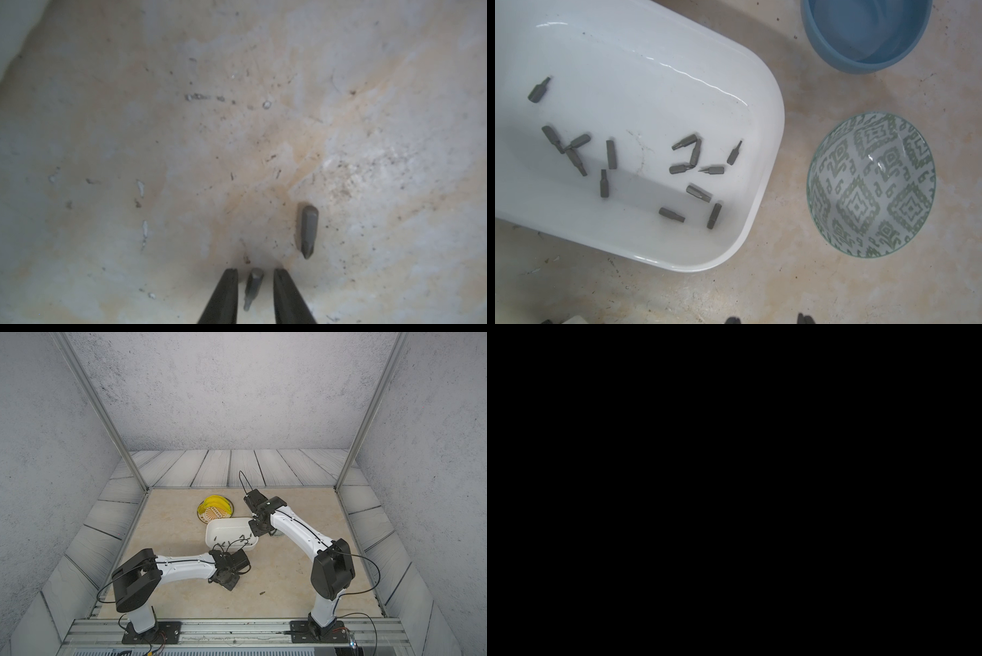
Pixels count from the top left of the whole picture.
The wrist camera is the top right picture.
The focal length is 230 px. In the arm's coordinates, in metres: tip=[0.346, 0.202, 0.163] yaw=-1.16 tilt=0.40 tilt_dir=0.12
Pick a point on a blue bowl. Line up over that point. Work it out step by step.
Blue bowl: pixel (835, 60)
Where the gripper would land: (759, 227)
Offset right in the picture ≈ 0.065 m
Offset up in the picture ≈ 0.149 m
Picture right, in the arm's axes = (cos(yaw), sin(yaw)) = (cos(-1.16), sin(-1.16)) = (0.399, -0.917)
Picture up, in the arm's axes = (-sin(yaw), cos(yaw)) = (0.917, 0.399)
Move = offset right * picture right + offset up * picture up = 0.065 * (0.399, -0.917) + 0.149 * (0.917, 0.399) = (0.163, 0.000) m
New position = tip + move = (0.346, 0.202) + (0.163, 0.000) = (0.509, 0.202) m
Length of the move = sqrt(0.163^2 + 0.000^2) = 0.163 m
Lined up already (within 0.02 m)? 0.163 >= 0.02, so no
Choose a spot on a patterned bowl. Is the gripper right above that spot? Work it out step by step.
Patterned bowl: pixel (870, 184)
Where the gripper would land: (759, 227)
Offset right in the picture ≈ 0.119 m
Offset up in the picture ≈ 0.044 m
Picture right, in the arm's axes = (cos(yaw), sin(yaw)) = (cos(-1.16), sin(-1.16)) = (0.399, -0.917)
Picture up, in the arm's axes = (-sin(yaw), cos(yaw)) = (0.917, 0.399)
Move = offset right * picture right + offset up * picture up = 0.119 * (0.399, -0.917) + 0.044 * (0.917, 0.399) = (0.088, -0.092) m
New position = tip + move = (0.346, 0.202) + (0.088, -0.092) = (0.434, 0.110) m
Length of the move = sqrt(0.088^2 + (-0.092)^2) = 0.127 m
Lined up (within 0.02 m)? 0.127 >= 0.02, so no
